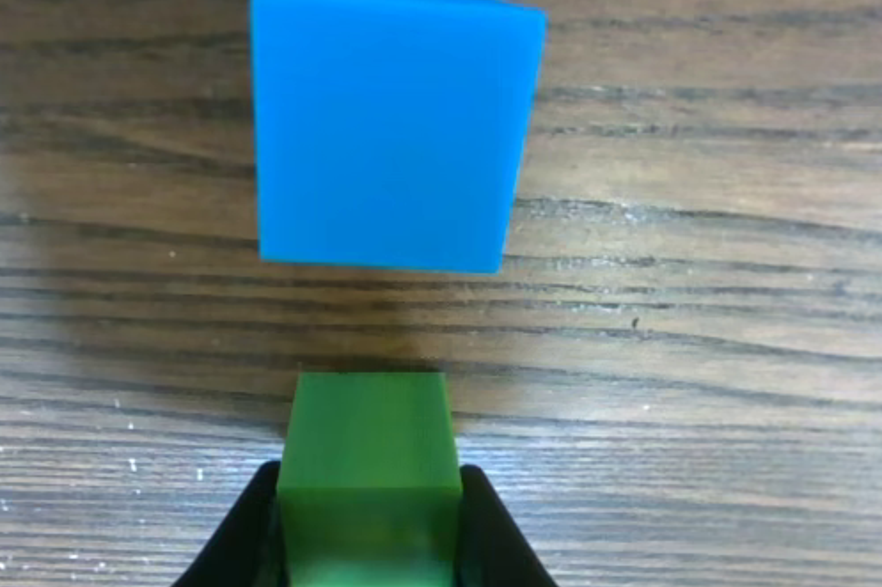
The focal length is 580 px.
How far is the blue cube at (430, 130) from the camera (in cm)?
5.8
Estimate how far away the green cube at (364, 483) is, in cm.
8.0
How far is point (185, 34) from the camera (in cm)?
7.5
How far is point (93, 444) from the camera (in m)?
0.111
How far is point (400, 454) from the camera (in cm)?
8.6
